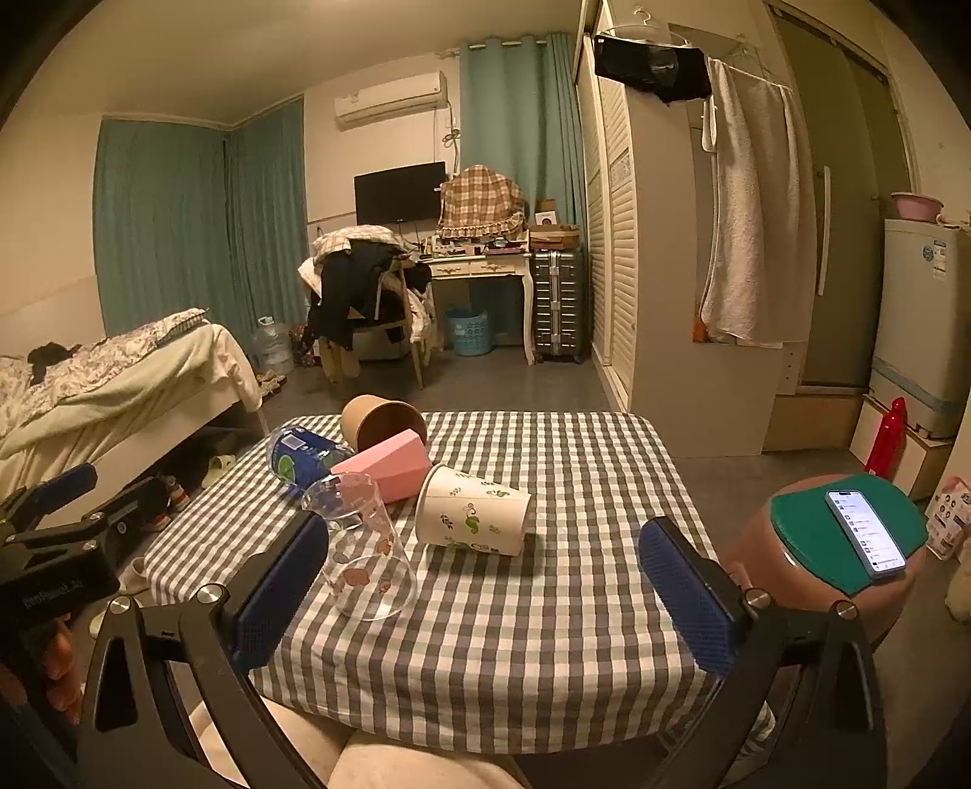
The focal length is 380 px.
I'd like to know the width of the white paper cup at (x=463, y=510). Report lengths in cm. Maybe 5.5 cm.
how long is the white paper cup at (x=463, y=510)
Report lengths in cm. Estimated 8.2 cm.
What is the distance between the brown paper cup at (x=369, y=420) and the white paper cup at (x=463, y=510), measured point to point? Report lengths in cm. The distance is about 17.4 cm.
